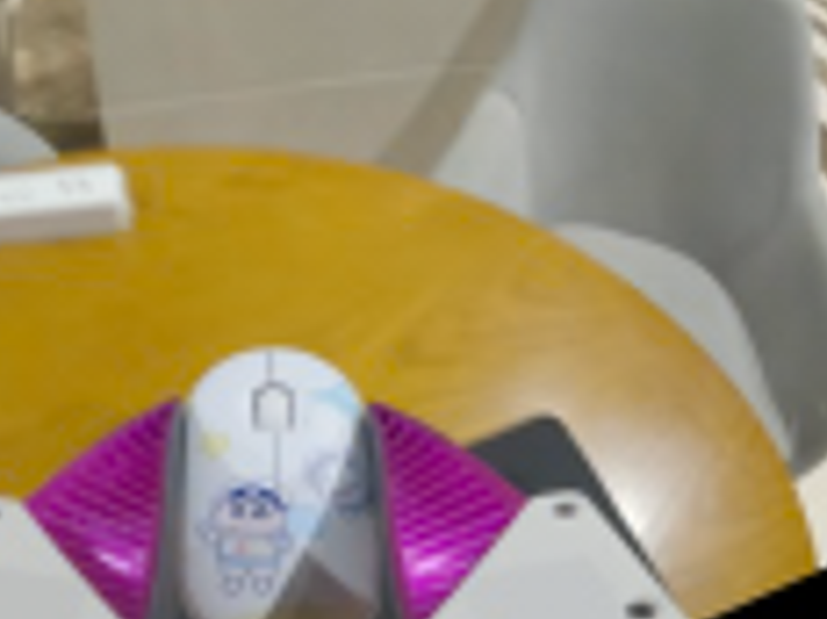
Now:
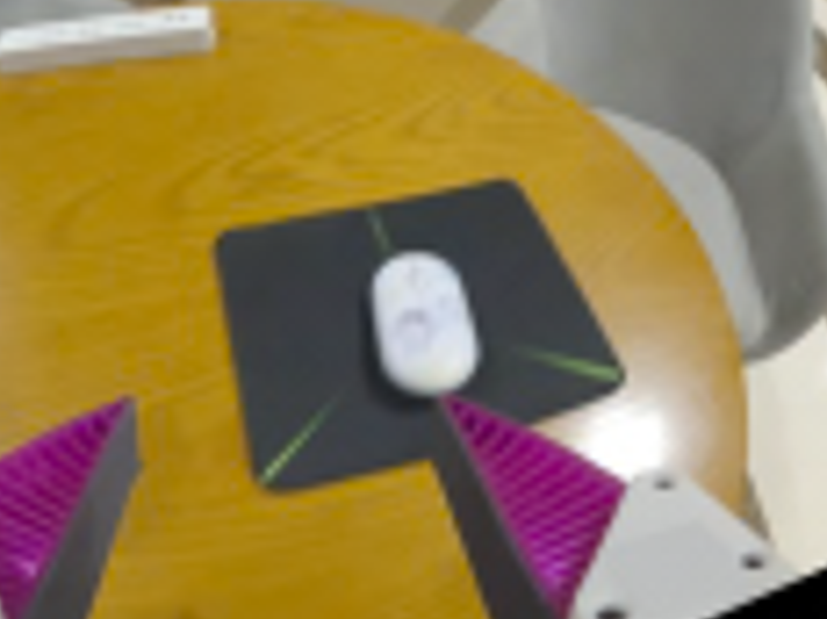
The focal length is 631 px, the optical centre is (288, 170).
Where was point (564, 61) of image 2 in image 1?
[547, 176]
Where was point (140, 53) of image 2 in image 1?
[31, 233]
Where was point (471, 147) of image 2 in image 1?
[494, 367]
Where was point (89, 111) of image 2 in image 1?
out of view
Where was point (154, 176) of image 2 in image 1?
[52, 439]
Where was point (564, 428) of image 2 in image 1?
out of view
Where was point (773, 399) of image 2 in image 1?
hidden
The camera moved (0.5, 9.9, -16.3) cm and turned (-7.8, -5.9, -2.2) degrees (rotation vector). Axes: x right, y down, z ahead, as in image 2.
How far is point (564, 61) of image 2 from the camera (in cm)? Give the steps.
Match in image 1: (547, 176)
Lens distortion: too large to triangulate
Depth by eye ≈ 105.2 cm
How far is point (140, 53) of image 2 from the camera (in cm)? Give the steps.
Match in image 1: (31, 233)
Lens distortion: too large to triangulate
Depth by eye ≈ 63.1 cm
